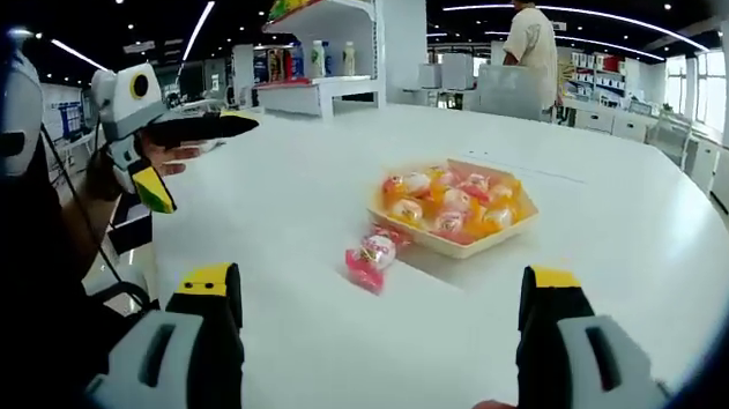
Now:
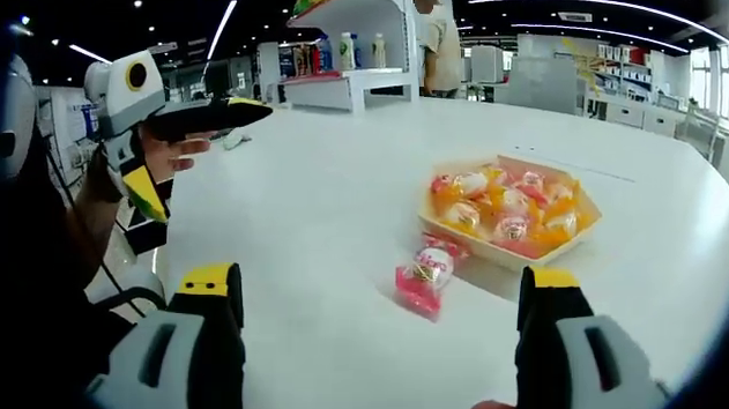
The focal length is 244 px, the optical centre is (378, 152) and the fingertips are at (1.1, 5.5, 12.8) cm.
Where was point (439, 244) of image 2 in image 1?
[384, 232]
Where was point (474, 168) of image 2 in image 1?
[422, 169]
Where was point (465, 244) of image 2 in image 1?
[406, 233]
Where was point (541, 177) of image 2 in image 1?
[486, 178]
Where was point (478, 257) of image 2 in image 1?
[419, 244]
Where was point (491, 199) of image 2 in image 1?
[434, 196]
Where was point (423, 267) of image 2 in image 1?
[368, 250]
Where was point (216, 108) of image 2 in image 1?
[209, 119]
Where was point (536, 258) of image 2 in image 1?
[467, 244]
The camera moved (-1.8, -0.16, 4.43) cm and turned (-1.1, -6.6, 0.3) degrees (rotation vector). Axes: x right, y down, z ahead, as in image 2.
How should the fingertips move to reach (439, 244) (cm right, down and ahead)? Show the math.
In image 1: (384, 232)
Lens distortion: too large to triangulate
Depth ≈ 18.8 cm
Right of the camera ≈ 5.1 cm
Down from the camera ≈ 7.6 cm
From the fingertips = (right, down, depth) - fingertips = (5.1, 7.6, 18.8) - (1.1, 5.5, 12.8) = (4.0, 2.1, 6.0) cm
If I closed now, would that point be between the fingertips? no
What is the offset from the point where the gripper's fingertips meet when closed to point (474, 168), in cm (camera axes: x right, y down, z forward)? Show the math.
In image 1: (422, 169)
Lens distortion: too large to triangulate
Depth ≈ 32.0 cm
Right of the camera ≈ 13.3 cm
Down from the camera ≈ 2.1 cm
From the fingertips = (right, down, depth) - fingertips = (13.3, 2.1, 32.0) - (1.1, 5.5, 12.8) = (12.2, -3.4, 19.2) cm
If I closed now, would that point be between the fingertips? no
